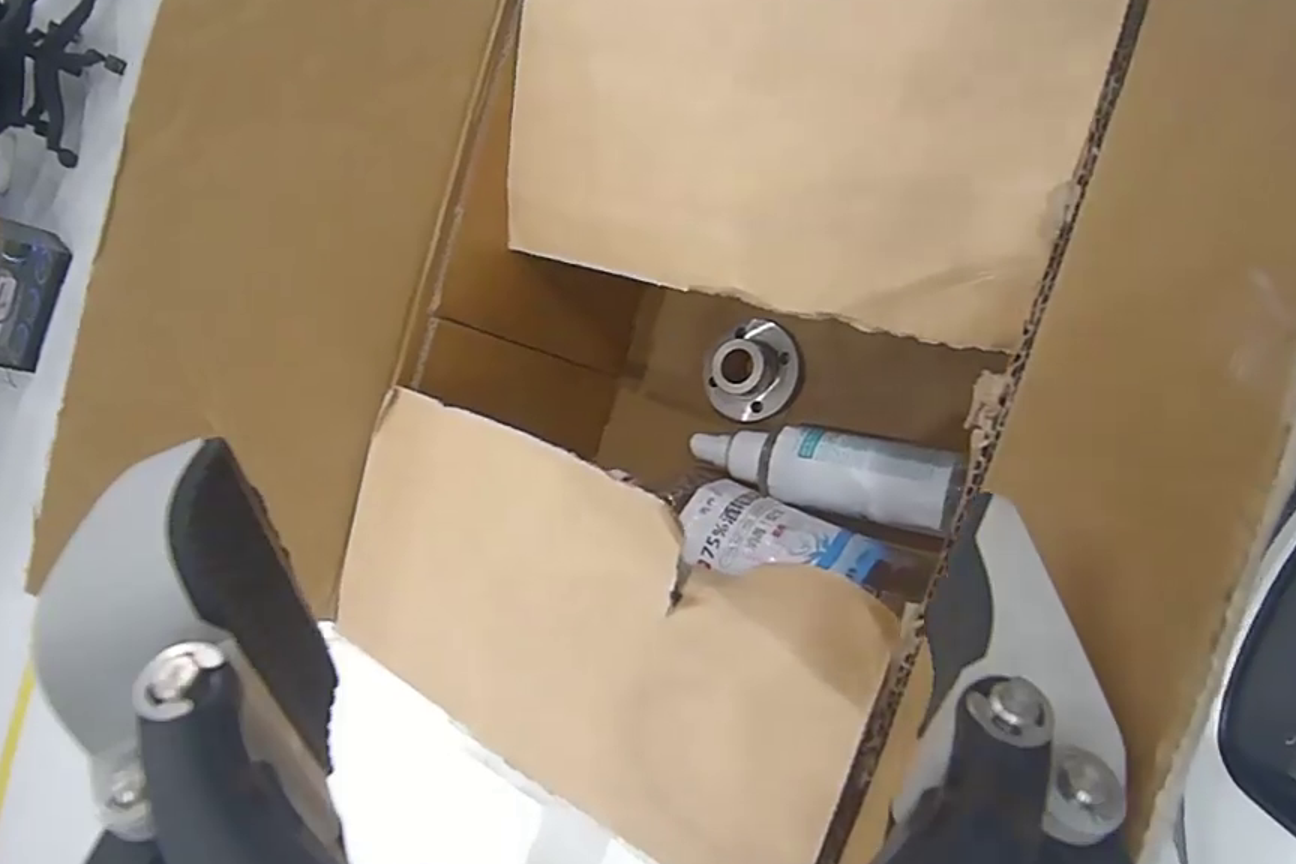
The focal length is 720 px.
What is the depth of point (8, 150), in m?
2.531
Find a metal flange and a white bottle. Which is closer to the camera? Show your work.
Metal flange: at (750, 374), depth ≈ 37.6 cm
White bottle: at (861, 468), depth ≈ 31.7 cm
Compare the depths: 31.7 < 37.6
Closer: white bottle
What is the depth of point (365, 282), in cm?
29.1
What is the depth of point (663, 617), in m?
0.231
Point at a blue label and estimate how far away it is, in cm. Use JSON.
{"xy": [767, 540], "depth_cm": 31.4}
